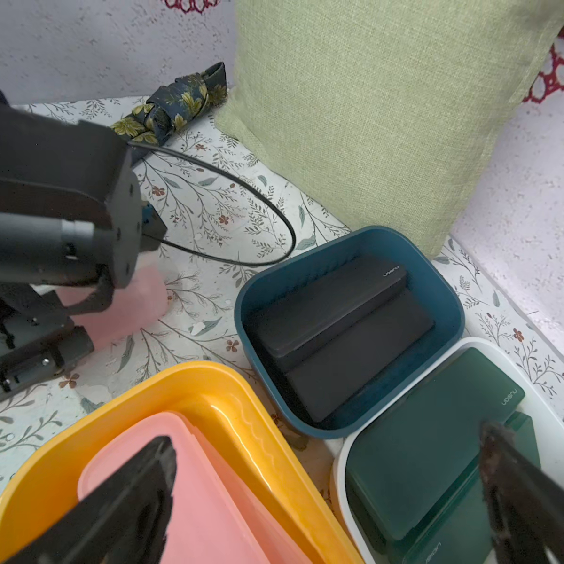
(1) Along the gripper's pointing direction, would the blue bin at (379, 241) lie beyond a 70 centimeters advance? (yes/no)
Solution: no
(2) In the gripper's own coordinates, how far up or down is the pink case at (207, 535) from its approach axis (centimeters)?
Solution: 15.2 centimeters down
(3) Report the distance the pink case at (207, 535) lies ahead of the fingertips along the gripper's heading. I need it in centimeters.
Solution: about 5.4 centimeters
(4) how far left-right is the blue bin relative to the hand
I need it in centimeters.
Solution: 6.7 centimeters right
